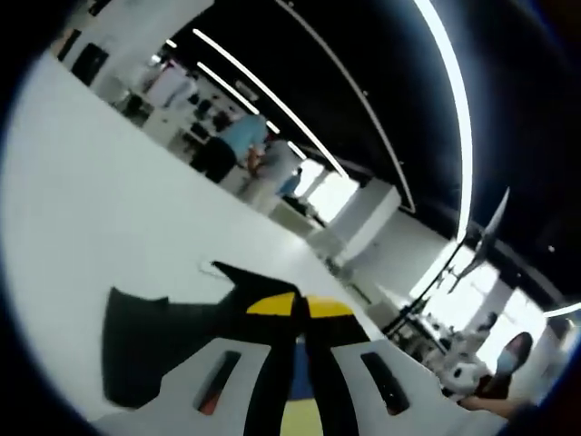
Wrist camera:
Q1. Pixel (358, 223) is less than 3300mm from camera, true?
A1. No.

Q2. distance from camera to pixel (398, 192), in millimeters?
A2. Approximately 4190mm.

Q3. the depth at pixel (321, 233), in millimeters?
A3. Approximately 2659mm.

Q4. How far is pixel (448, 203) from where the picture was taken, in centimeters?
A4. Approximately 297.3cm.

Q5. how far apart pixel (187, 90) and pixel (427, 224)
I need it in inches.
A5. Approximately 210.7in.

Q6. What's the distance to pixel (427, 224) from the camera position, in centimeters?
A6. Approximately 401.8cm.

